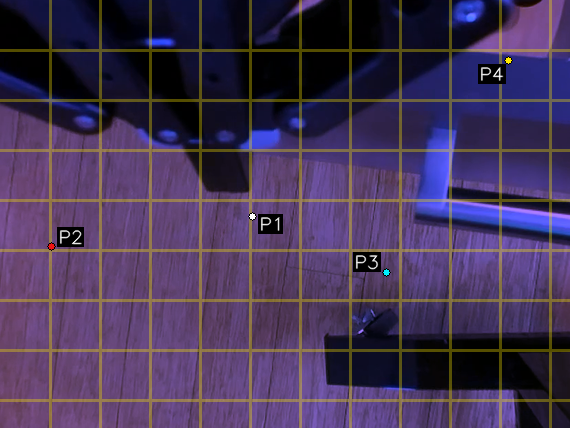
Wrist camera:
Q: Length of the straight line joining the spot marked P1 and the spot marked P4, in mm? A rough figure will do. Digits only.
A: 741
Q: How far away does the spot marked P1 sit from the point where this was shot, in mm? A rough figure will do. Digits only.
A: 873
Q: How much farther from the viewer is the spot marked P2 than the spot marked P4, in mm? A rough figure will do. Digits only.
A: 808
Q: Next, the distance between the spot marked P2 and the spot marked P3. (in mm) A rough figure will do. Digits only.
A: 606
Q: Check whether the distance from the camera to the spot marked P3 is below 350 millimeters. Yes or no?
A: no
